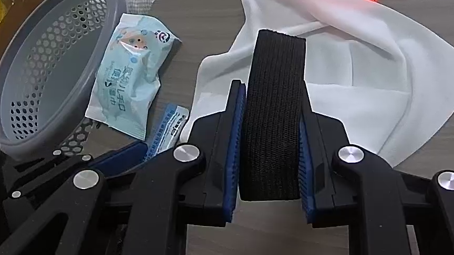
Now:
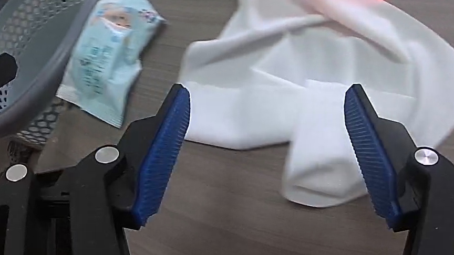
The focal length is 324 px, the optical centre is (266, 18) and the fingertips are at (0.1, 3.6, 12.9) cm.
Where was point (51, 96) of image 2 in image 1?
[80, 116]
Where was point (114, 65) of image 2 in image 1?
[135, 84]
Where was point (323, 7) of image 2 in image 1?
[320, 15]
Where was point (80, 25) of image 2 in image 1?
[102, 50]
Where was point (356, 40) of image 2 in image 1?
[352, 42]
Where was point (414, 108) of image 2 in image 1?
[408, 103]
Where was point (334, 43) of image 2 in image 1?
[333, 47]
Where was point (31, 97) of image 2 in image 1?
[61, 119]
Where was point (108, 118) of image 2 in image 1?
[134, 132]
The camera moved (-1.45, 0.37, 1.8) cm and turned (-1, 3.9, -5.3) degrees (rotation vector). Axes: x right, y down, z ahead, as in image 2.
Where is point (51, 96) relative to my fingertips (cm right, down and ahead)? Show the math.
Match in image 1: (80, 116)
Lens distortion: too large to triangulate
Depth ≈ 23.3 cm
Right of the camera ≈ -18.8 cm
Down from the camera ≈ 6.8 cm
Offset = (right, down, depth) − fingertips = (-18.8, 6.8, 23.3) − (0.1, 3.6, 12.9) = (-18.9, 3.2, 10.4) cm
Between the fingers? no
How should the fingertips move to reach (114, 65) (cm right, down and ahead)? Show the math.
Match in image 1: (135, 84)
Lens distortion: too large to triangulate
Depth ≈ 22.1 cm
Right of the camera ≈ -11.3 cm
Down from the camera ≈ 3.5 cm
Offset = (right, down, depth) − fingertips = (-11.3, 3.5, 22.1) − (0.1, 3.6, 12.9) = (-11.4, -0.1, 9.2) cm
Between the fingers? no
